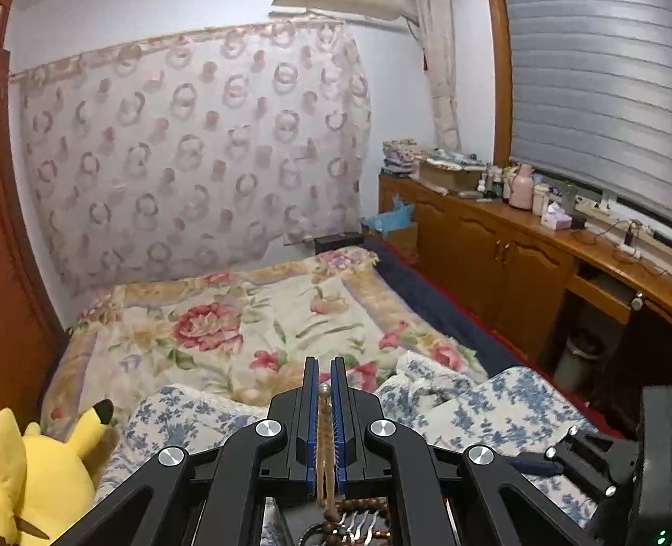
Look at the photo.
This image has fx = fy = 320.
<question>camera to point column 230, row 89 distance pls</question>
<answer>~1.58 m</answer>
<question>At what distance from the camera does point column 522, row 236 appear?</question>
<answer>~1.27 m</answer>
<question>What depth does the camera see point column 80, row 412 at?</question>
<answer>~0.56 m</answer>
